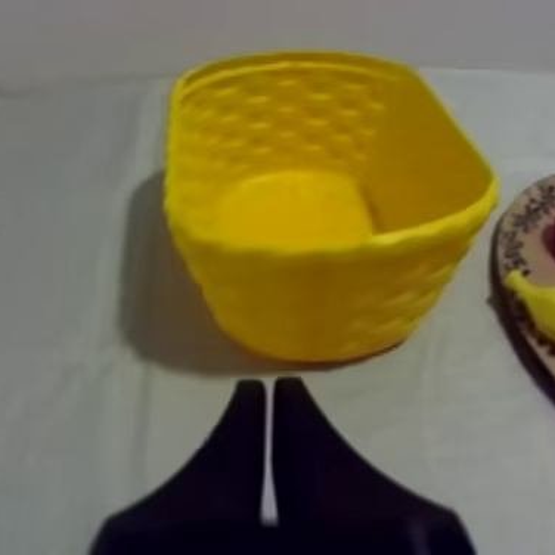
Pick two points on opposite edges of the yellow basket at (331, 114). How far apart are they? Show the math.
Actual span ≈ 17.6 cm
Opposite edges: (166, 206), (492, 206)
Span in pixels = 492 - 166 = 326 px
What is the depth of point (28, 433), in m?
0.330
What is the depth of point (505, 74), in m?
0.659
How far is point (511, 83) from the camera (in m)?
0.636
